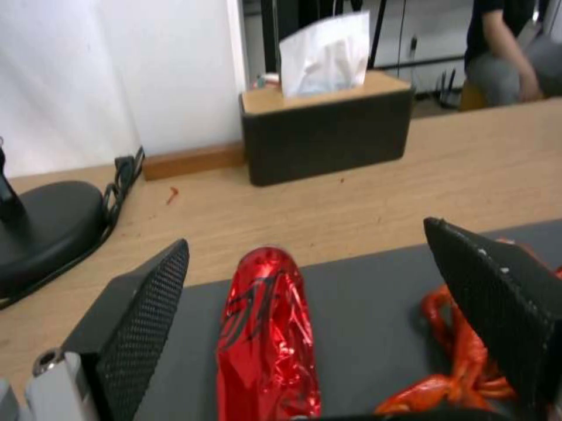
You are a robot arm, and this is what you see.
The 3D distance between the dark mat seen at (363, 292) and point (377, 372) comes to 6 cm.
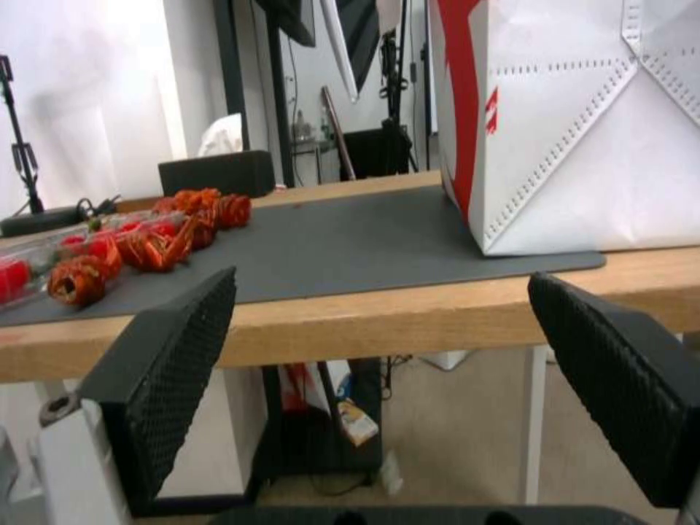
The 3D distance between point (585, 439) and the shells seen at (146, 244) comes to 144 cm.
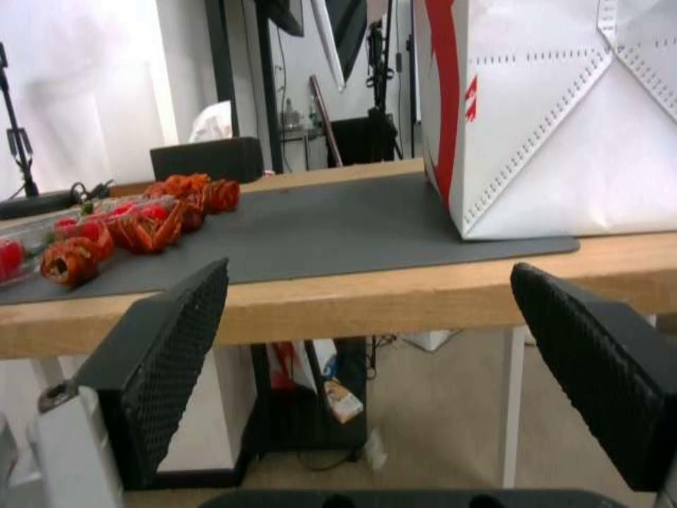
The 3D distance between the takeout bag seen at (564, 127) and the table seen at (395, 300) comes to 15 cm.
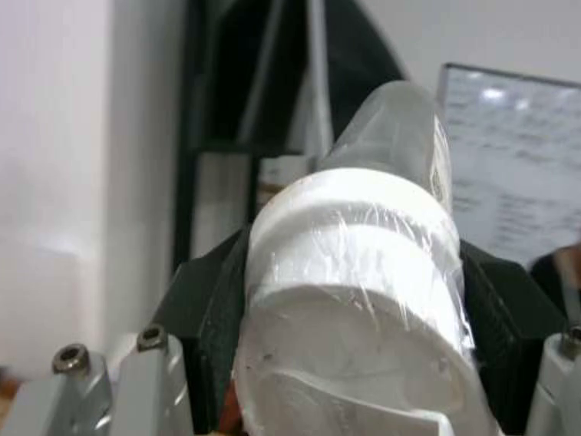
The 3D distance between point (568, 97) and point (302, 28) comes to 189 cm.
